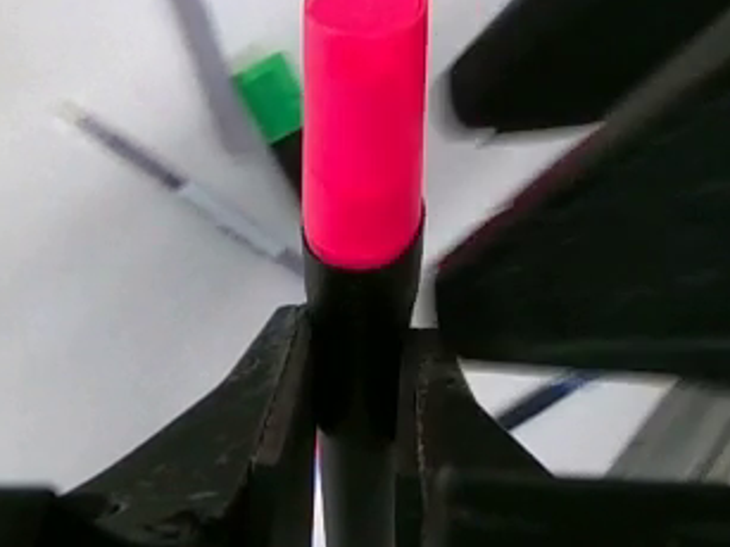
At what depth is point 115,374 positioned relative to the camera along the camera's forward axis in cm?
35.5

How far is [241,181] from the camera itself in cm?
38.9

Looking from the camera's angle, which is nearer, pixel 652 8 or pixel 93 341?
pixel 652 8

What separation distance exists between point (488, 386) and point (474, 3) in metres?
0.190

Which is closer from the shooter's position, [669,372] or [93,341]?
[669,372]

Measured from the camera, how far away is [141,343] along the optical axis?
36.1 centimetres

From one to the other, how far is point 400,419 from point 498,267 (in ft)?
0.066

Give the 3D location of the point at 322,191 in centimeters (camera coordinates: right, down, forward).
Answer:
(-0.5, -1.1, 12.1)

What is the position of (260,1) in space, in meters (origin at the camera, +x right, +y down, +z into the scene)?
(-0.045, -0.119, 0.404)

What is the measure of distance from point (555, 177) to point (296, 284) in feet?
0.975

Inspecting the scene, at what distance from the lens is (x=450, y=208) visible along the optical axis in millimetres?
439

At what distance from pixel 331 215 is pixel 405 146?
0.013 metres

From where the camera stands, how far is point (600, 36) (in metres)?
0.156

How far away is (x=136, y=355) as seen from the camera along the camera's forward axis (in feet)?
1.181

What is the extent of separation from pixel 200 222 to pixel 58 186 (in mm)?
57

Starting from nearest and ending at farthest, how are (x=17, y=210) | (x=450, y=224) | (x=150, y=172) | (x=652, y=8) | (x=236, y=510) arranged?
1. (x=236, y=510)
2. (x=652, y=8)
3. (x=17, y=210)
4. (x=150, y=172)
5. (x=450, y=224)

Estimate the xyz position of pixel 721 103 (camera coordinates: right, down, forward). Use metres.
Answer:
(0.035, -0.017, 0.090)

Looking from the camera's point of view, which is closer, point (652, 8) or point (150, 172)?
point (652, 8)

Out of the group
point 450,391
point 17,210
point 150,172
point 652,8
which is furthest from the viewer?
point 150,172

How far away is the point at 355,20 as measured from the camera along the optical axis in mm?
108

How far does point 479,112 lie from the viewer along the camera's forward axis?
166 mm

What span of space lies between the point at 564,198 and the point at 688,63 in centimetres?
1.9

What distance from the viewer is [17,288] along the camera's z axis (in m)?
0.342
